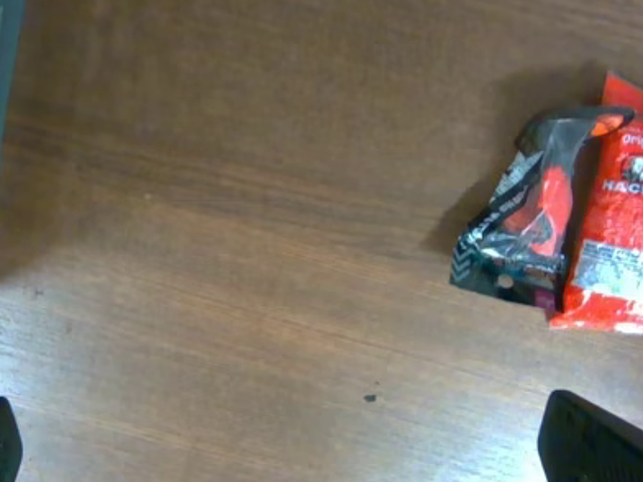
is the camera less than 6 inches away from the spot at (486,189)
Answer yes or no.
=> No
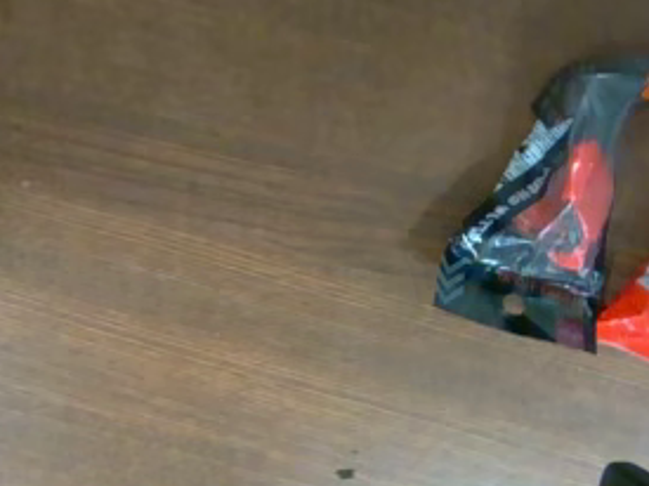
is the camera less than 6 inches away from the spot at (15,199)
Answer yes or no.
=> No
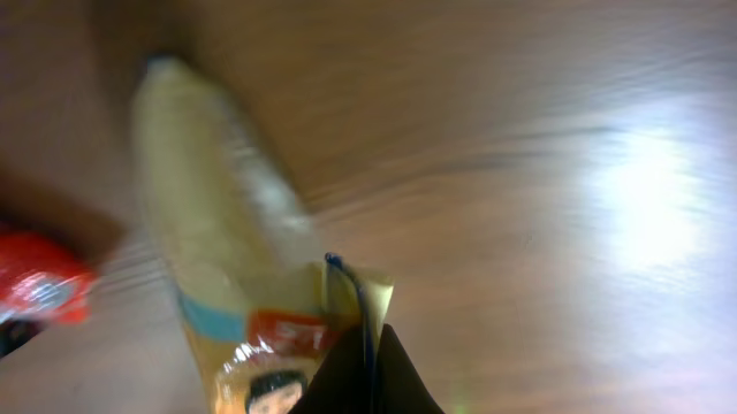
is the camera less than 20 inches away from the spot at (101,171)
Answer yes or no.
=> Yes
